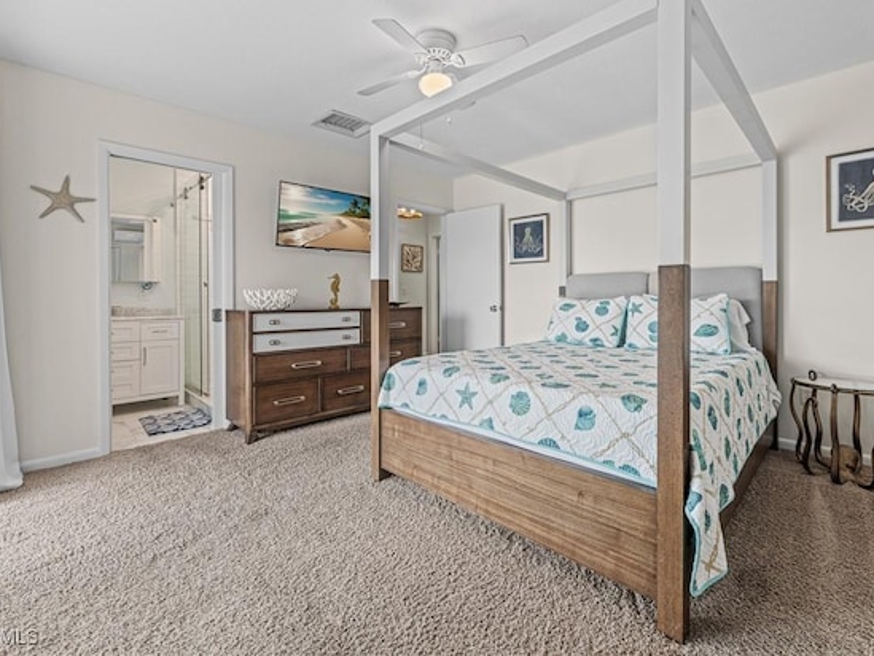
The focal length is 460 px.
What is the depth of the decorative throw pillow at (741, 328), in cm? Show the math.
Endpoints: (737, 299), (742, 351)
Real size ≈ 32.9 cm
Size in pixels = sqrt((742 - 737)^2 + (351 - 299)^2) = 52 px
Distance from the camera = focal length * real size / size in pixels = 460 * 32.9 / 52 = 291.0 cm
